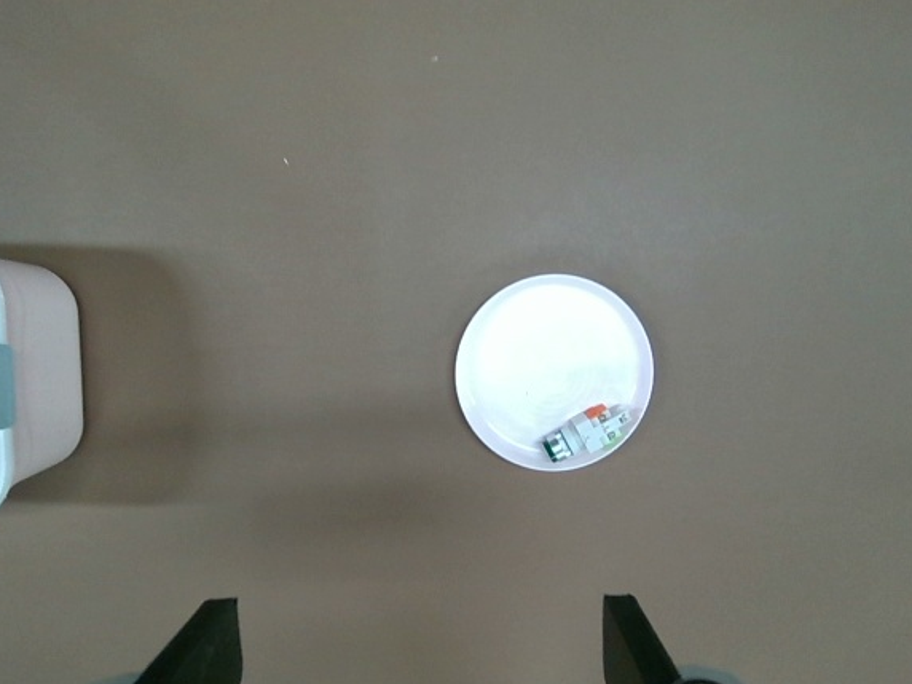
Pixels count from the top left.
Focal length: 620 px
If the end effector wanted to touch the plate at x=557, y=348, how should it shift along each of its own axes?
Right 0.10 m, up 0.04 m, forward 0.43 m.

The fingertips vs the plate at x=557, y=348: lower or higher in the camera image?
Lower.

